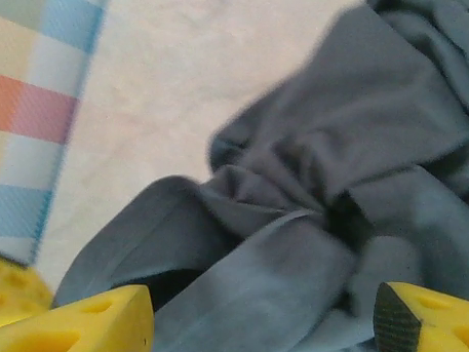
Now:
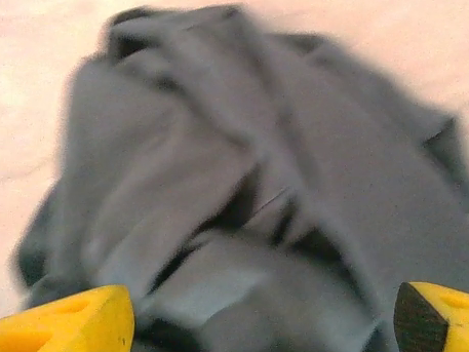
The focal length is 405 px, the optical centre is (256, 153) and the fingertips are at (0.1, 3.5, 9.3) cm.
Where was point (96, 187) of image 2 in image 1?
[321, 103]
